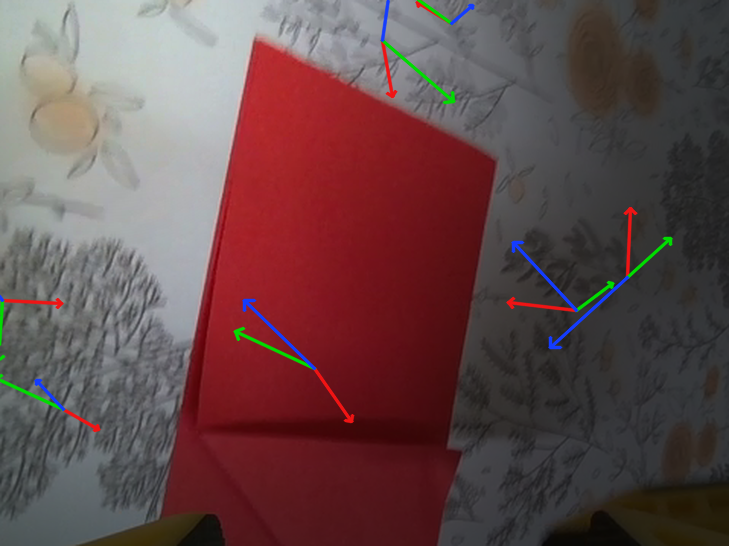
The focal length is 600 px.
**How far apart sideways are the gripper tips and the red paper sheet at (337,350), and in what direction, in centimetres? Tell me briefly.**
Roughly 1.9 centimeters left.

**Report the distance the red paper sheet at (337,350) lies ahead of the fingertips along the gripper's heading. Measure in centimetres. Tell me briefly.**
About 8.4 centimeters, forward only.

